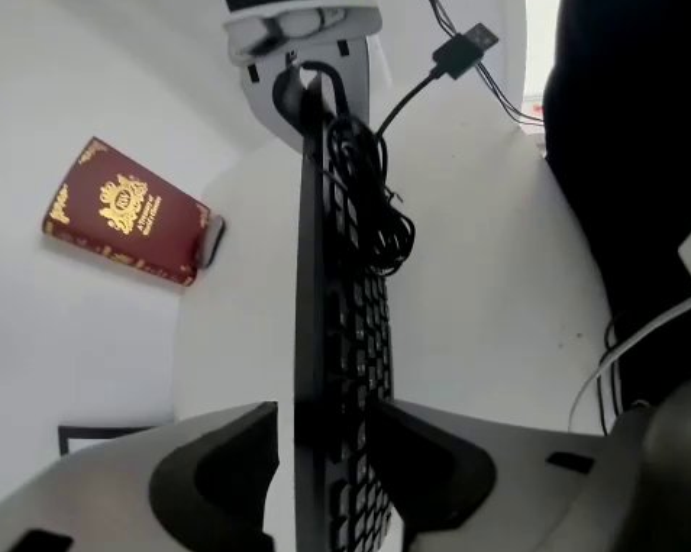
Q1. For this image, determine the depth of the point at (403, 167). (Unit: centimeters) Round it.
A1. 26 cm

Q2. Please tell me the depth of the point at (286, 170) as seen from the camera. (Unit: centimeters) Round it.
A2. 35 cm

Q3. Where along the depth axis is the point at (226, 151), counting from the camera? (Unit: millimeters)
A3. 567 mm

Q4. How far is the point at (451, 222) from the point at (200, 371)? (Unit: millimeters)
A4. 403 mm

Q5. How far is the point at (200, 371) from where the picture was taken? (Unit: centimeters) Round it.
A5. 28 cm

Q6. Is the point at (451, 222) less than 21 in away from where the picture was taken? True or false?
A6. true

